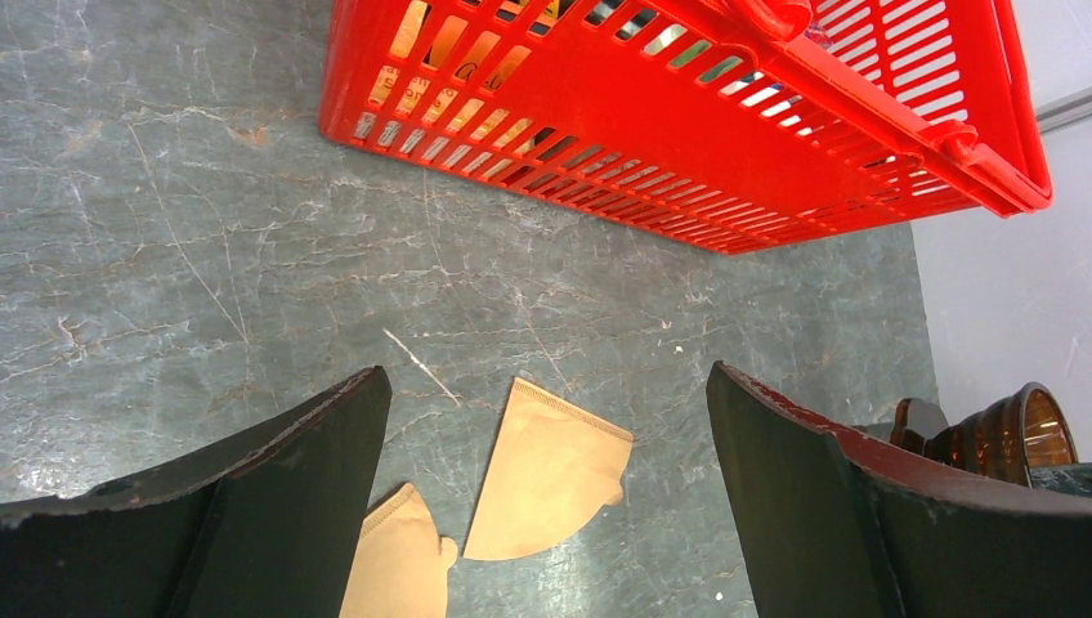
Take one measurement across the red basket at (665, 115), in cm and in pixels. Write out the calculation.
True span ≈ 46.0 cm
Opposite edges: (321, 126), (1035, 126)
Apparent span = 1035 - 321 = 714 px
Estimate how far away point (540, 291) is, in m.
0.413
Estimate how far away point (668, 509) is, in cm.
43.9
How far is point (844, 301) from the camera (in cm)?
65.8
